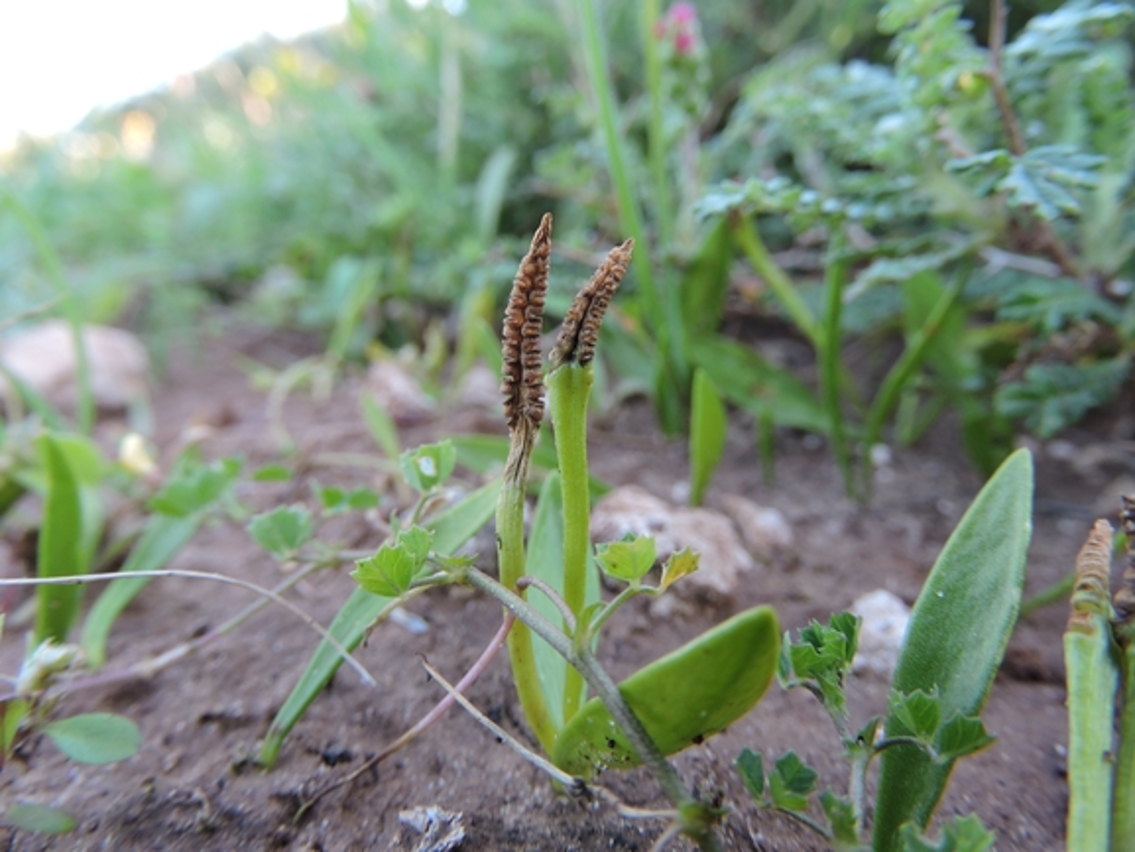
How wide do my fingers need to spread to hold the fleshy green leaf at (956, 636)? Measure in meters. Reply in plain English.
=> Around 0.010 metres across.
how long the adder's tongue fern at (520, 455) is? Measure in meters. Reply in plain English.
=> It's about 0.054 metres long.
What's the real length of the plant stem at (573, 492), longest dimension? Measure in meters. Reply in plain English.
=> Maybe 0.037 metres.
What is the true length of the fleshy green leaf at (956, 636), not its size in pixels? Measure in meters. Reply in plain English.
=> I make the fleshy green leaf at (956, 636) about 0.046 metres.
